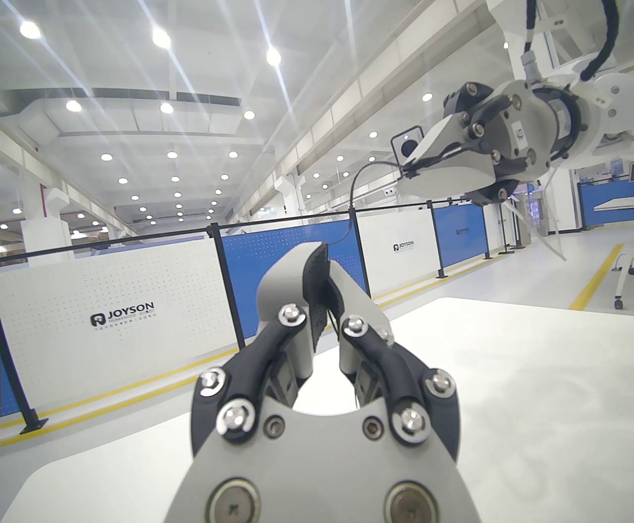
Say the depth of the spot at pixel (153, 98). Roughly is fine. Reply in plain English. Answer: Around 14 feet.
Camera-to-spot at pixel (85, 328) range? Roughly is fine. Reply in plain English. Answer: The camera is 5 feet from the spot at pixel (85, 328).
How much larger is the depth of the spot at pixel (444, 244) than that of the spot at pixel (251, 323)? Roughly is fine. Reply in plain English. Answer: It's 4 feet deeper.
